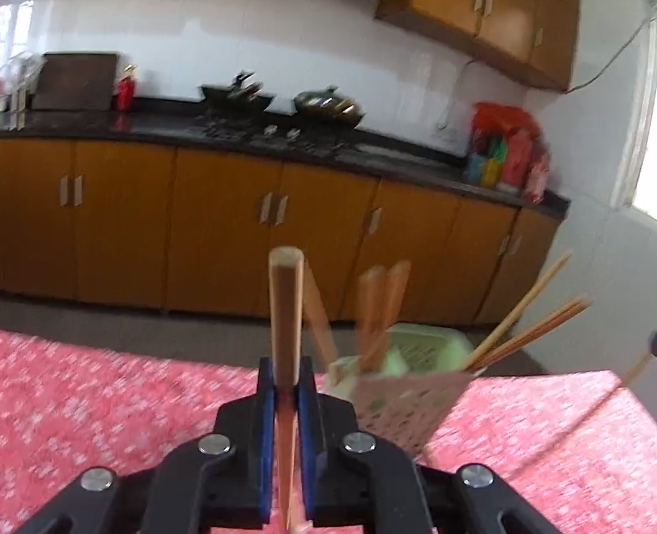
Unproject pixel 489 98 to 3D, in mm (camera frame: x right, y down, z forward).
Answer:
(1031, -1049, 2089)

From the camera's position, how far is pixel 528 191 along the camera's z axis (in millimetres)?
1899

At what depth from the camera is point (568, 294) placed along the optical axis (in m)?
1.814

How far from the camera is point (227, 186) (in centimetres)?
135.2

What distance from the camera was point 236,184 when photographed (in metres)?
1.357

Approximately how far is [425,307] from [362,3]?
1626mm

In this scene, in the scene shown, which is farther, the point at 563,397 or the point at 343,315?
the point at 343,315

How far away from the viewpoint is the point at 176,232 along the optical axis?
4.507 ft

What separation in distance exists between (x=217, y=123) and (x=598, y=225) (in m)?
1.948

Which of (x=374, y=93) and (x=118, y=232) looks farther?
(x=374, y=93)

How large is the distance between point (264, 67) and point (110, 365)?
1.717 m

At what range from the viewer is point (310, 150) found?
1423 millimetres

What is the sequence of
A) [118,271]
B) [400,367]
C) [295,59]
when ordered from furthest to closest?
[295,59] → [118,271] → [400,367]

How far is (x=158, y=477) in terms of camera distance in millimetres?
61

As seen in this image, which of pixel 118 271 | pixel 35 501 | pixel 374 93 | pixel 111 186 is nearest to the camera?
pixel 35 501

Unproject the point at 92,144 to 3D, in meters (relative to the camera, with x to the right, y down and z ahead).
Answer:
(-0.830, -0.449, 1.125)

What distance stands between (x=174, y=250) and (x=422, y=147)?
1487 mm

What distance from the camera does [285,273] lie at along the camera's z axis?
0.088m

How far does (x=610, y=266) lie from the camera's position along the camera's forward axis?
156.2 centimetres

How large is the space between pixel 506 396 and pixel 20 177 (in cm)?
164.2

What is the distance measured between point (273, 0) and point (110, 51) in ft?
2.780

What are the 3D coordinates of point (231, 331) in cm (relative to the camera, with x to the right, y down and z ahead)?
(-41.2, 27.5, 159.0)
